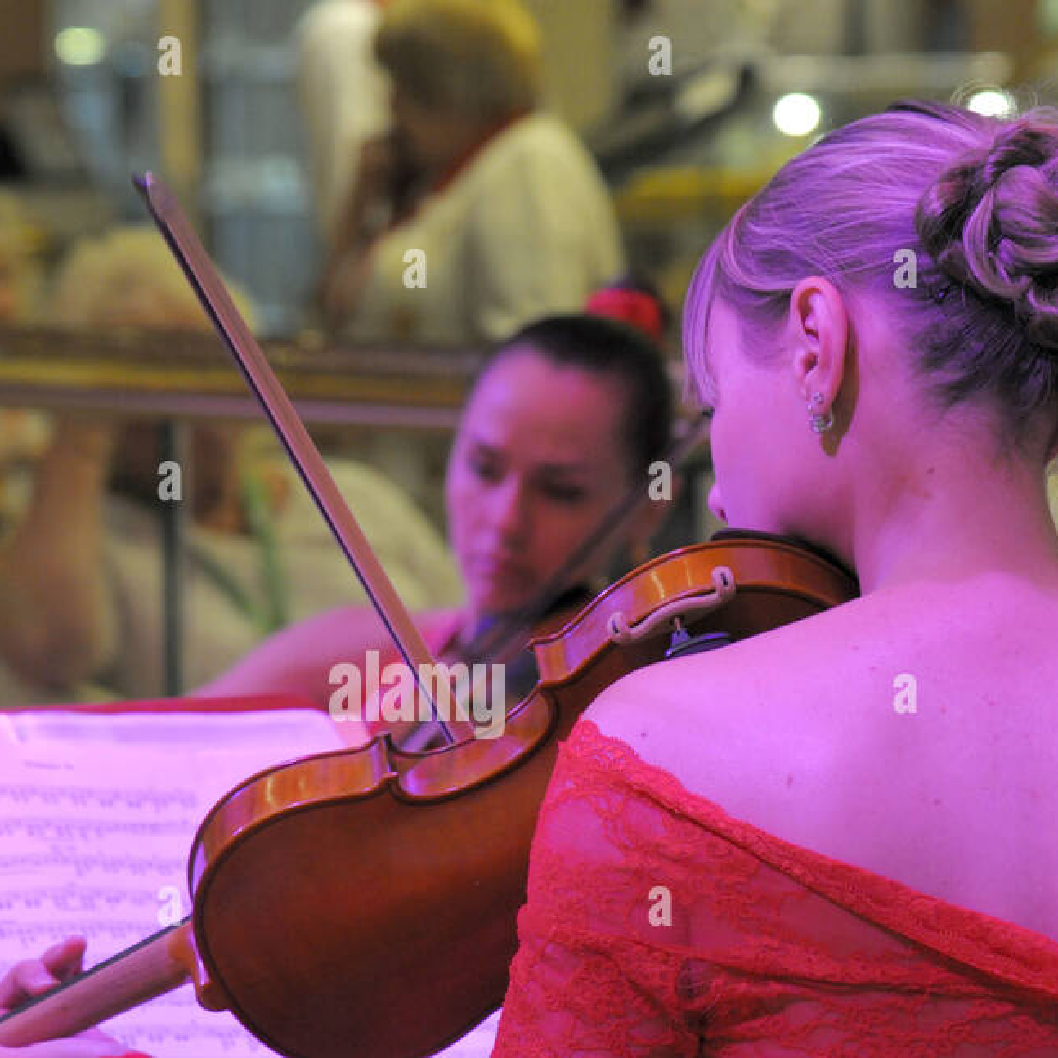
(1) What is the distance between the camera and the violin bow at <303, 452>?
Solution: Roughly 1.73m.
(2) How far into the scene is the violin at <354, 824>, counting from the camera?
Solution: Depth: 1.67m.
